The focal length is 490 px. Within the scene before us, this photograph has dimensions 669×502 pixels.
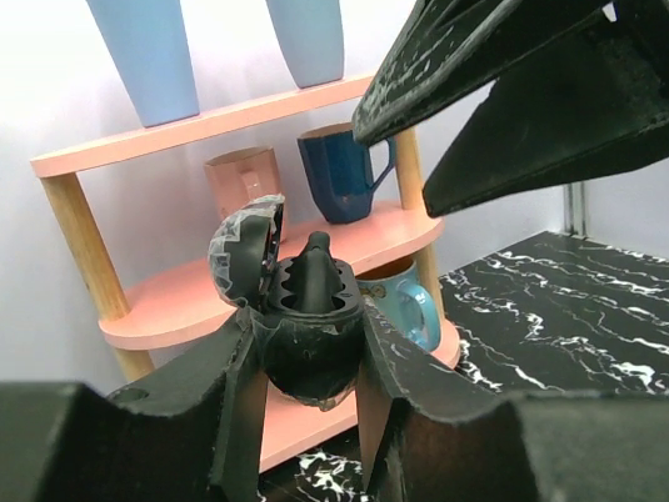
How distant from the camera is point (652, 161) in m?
0.15

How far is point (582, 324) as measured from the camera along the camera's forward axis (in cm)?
63.8

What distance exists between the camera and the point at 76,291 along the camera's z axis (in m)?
0.60

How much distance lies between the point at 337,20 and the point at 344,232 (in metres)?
0.23

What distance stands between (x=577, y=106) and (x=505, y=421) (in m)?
0.14

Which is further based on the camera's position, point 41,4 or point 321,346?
point 41,4

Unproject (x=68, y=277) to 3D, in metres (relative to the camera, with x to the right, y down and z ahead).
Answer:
(-0.331, 0.033, 0.590)

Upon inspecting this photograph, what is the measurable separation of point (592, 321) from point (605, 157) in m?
0.56

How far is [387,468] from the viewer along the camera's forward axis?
74 mm

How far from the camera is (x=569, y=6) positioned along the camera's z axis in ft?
0.36

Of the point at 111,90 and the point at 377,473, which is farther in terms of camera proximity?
the point at 111,90

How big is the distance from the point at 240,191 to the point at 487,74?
1.359ft

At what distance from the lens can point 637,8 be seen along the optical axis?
5.17 inches

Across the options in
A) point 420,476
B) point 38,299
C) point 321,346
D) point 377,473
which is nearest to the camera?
point 420,476

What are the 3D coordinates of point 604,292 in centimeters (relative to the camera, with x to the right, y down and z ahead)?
(38.0, 5.9, 69.6)

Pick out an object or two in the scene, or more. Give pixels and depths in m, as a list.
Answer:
- open charging case (305, 316): 0.108 m

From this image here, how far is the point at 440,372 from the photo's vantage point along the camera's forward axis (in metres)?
0.09

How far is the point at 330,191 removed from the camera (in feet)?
1.88
